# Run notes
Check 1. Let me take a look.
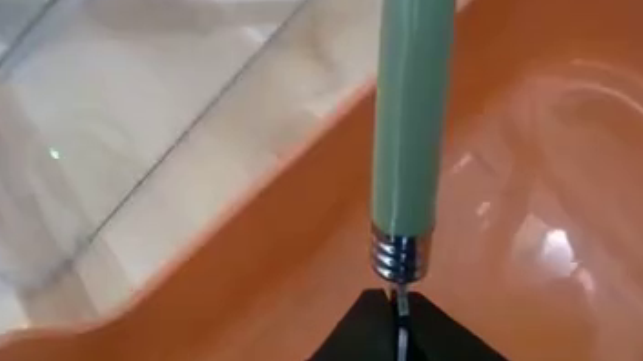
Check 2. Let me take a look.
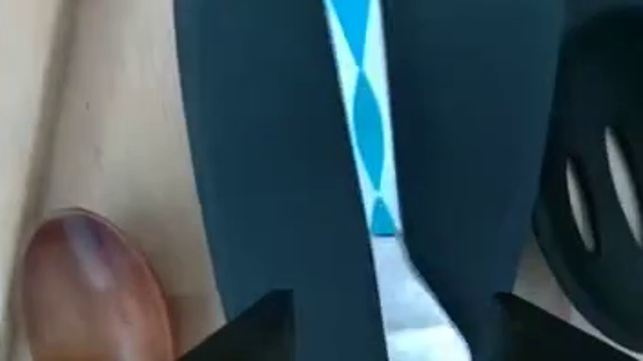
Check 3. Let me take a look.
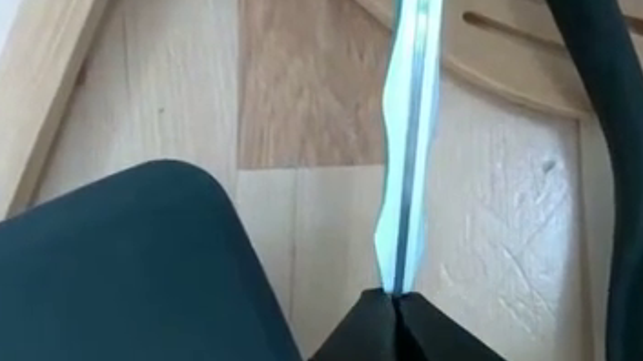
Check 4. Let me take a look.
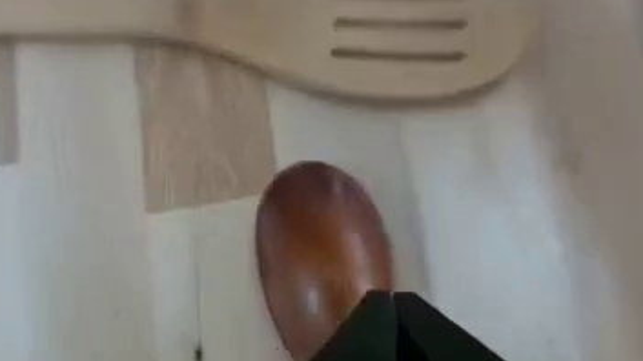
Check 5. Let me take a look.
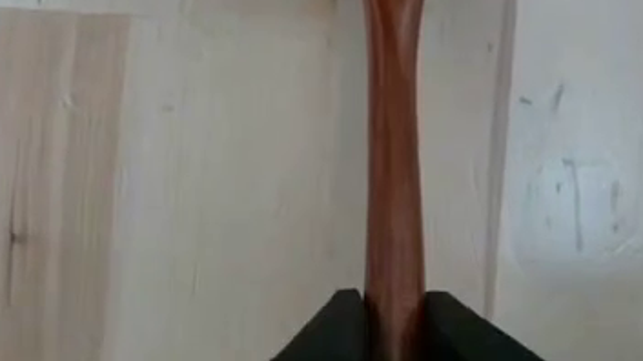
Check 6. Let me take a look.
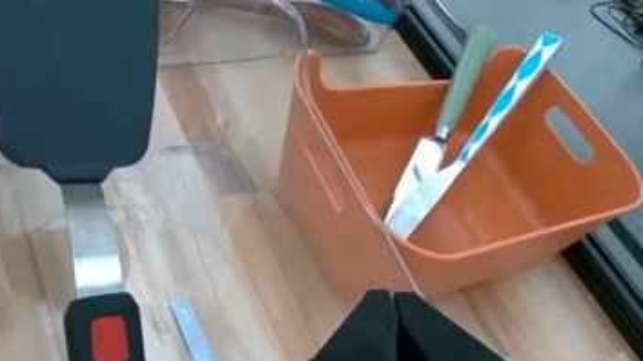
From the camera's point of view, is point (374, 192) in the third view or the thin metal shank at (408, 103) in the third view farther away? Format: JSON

{"answer": "point (374, 192) in the third view"}

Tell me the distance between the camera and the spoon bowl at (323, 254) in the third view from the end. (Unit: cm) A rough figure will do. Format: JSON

{"answer_cm": 17}

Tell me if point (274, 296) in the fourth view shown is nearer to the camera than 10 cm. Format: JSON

{"answer": false}

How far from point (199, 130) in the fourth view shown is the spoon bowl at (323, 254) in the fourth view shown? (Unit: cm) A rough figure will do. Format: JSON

{"answer_cm": 7}

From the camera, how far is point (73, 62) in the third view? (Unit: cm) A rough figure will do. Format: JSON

{"answer_cm": 16}

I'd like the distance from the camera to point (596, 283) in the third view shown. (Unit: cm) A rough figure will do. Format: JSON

{"answer_cm": 14}

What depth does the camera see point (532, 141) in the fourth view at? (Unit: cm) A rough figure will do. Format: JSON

{"answer_cm": 20}

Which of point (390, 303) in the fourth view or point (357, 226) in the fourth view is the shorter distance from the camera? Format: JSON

{"answer": "point (390, 303) in the fourth view"}

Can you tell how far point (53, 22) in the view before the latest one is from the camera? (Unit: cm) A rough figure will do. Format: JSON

{"answer_cm": 16}

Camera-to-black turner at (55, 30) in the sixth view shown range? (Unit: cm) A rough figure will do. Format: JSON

{"answer_cm": 25}

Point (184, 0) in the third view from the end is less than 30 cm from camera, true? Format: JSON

{"answer": true}

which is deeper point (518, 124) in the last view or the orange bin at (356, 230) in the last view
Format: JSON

{"answer": "point (518, 124) in the last view"}

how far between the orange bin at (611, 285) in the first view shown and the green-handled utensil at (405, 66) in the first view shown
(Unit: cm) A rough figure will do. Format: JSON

{"answer_cm": 11}

